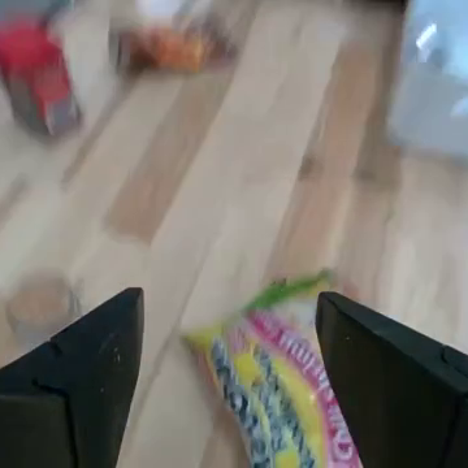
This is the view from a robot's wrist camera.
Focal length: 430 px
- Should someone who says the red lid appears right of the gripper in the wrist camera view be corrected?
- yes
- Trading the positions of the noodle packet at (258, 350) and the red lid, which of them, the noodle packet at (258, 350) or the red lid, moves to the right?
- the red lid
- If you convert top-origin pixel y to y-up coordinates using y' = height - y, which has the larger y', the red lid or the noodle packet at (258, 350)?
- the red lid
